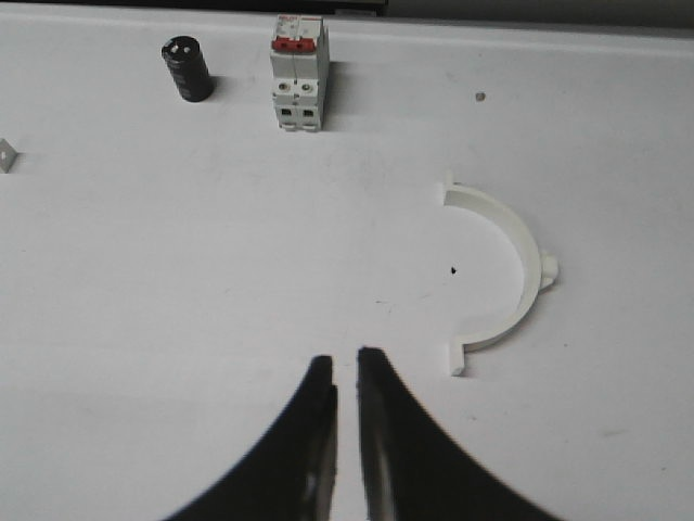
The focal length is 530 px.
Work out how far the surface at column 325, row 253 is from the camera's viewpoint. 39.5 cm
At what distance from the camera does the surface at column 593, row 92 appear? 45.7 cm
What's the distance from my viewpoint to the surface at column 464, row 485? 6.7 cm
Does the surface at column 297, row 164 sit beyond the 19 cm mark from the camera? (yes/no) yes
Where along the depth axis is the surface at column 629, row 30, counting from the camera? 48.9 cm
